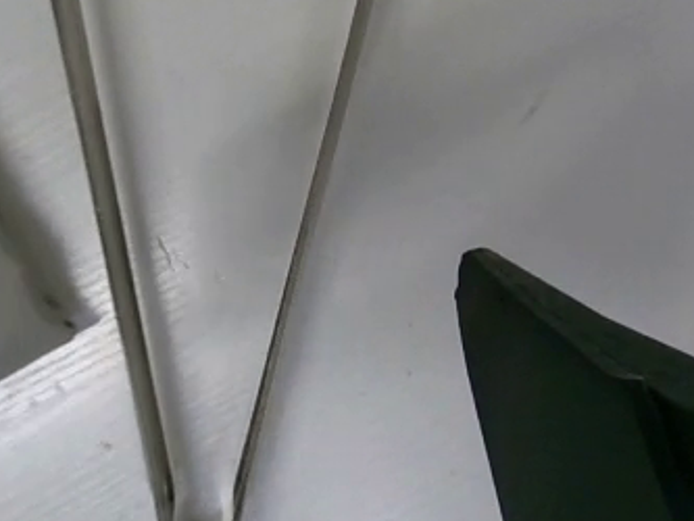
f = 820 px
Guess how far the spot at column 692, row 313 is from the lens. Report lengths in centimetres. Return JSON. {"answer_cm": 25.8}
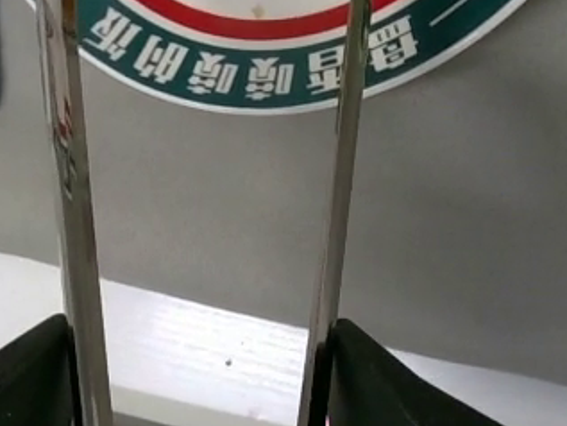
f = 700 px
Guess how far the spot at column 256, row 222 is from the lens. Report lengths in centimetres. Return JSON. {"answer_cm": 23.5}
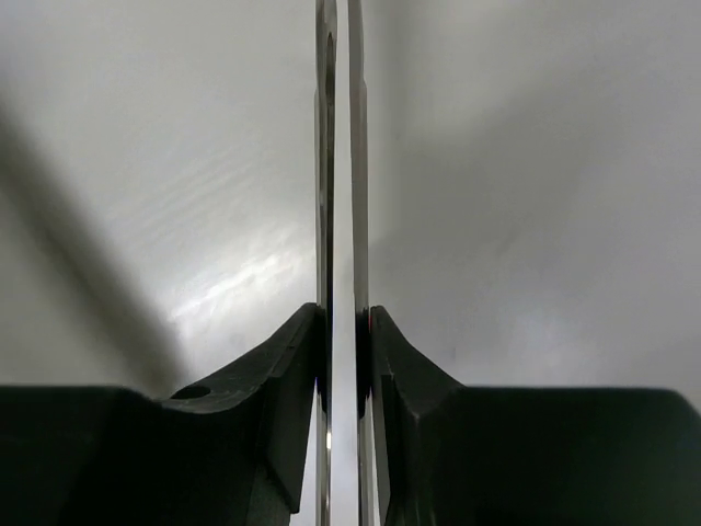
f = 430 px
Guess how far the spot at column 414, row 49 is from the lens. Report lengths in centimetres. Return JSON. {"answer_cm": 15.9}
